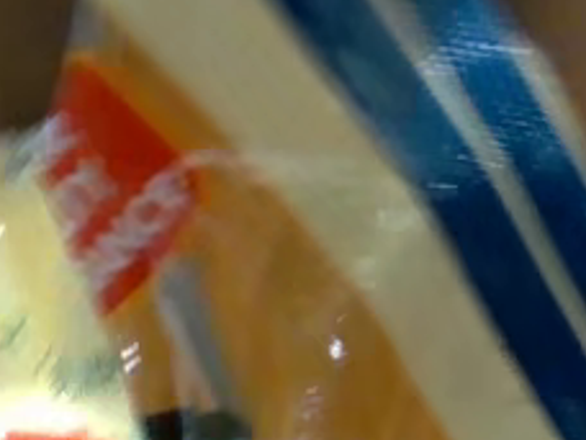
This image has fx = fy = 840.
- the spot at x=340, y=91 depth value: 14.1 centimetres
- proximity winner the spot at x=47, y=101 vs the spot at x=445, y=181: The spot at x=445, y=181
- farther from camera (the spot at x=60, y=75 vs the spot at x=322, y=405): The spot at x=60, y=75
- less depth (the spot at x=16, y=96 vs the spot at x=291, y=412): The spot at x=291, y=412
- distance from the spot at x=16, y=96 to the spot at x=322, y=405: 10.3 centimetres
- direct distance the spot at x=60, y=75–the spot at x=340, y=91: 7.2 centimetres
